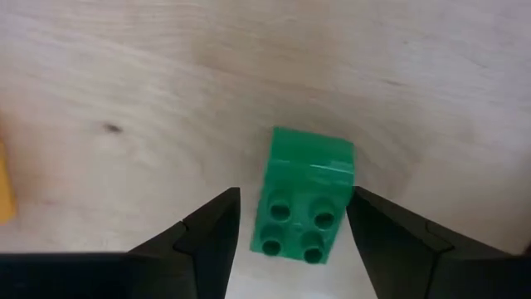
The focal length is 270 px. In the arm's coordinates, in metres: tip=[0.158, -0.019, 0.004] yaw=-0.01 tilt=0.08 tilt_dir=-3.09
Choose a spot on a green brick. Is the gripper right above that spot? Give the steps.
Green brick: at (309, 178)
Where the gripper would land: (292, 197)
Error right in the image ≈ 0.005 m
Error up in the image ≈ 0.014 m
Image right, in the arm's axes = (cos(yaw), sin(yaw)) = (cos(-0.01), sin(-0.01)) = (1.000, -0.010)
Image up, in the arm's axes = (-sin(yaw), cos(yaw)) = (0.010, 1.000)
Move = error right × image right + error up × image up = 0.005 × (1.000, -0.010) + 0.014 × (0.010, 1.000) = (0.005, 0.014) m
Target = tip + move = (0.158, -0.019) + (0.005, 0.014) = (0.163, -0.005) m
Distance to move = √(0.005² + 0.014²) = 0.015 m
Lined up (within 0.02 m)? 0.015 < 0.02, so yes
